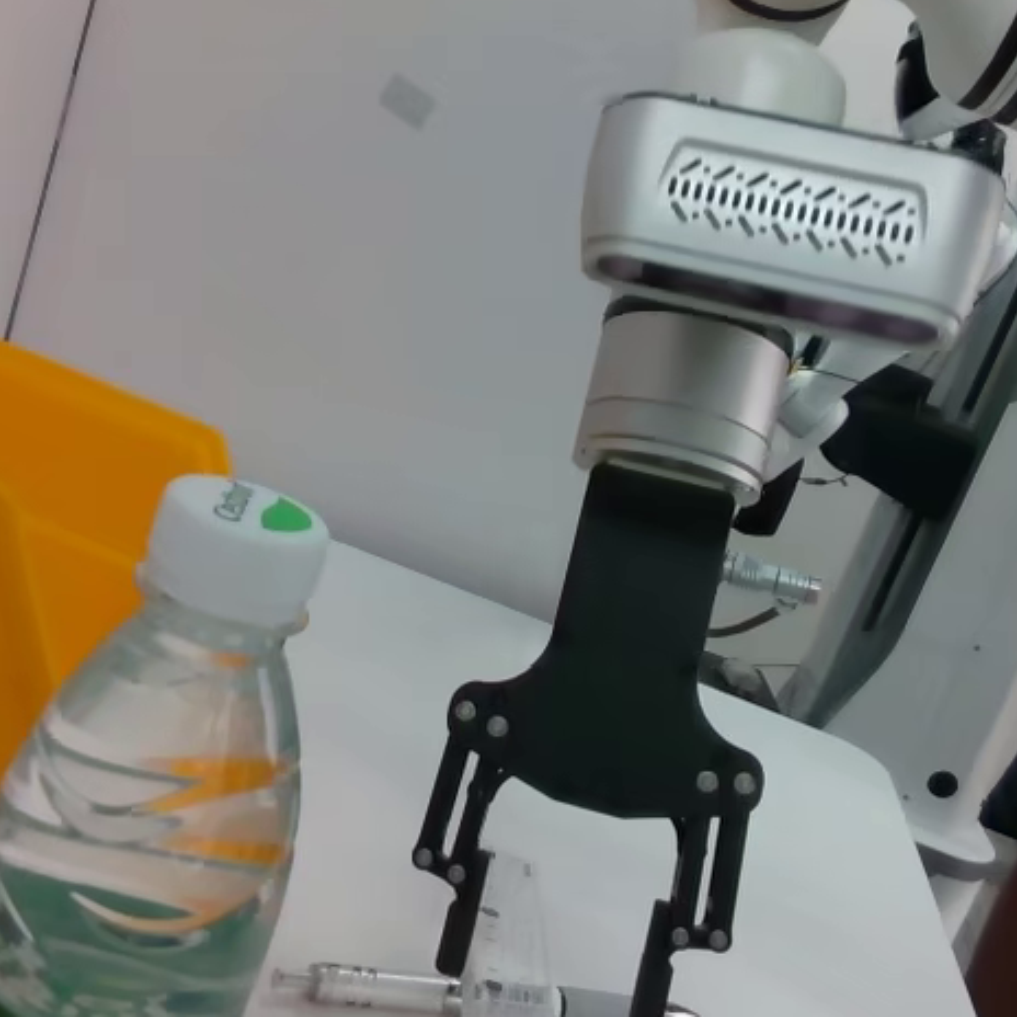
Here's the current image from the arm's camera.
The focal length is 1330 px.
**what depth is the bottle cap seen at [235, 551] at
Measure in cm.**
23.0

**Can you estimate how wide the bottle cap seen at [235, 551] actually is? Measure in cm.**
3.0

